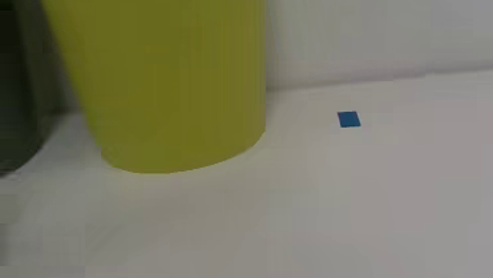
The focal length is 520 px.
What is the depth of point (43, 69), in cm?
54.3
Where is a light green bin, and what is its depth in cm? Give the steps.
Pixel: (148, 15)
Edges: (49, 22), (264, 13)
Span in pixels = sqrt((264 - 49)^2 + (22 - 13)^2) = 215 px
True span: about 16.7 cm
Distance = focal length * true span / span in pixels = 520 * 16.7 / 215 = 40.4 cm
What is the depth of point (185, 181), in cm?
41.9
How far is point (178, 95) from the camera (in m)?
0.403
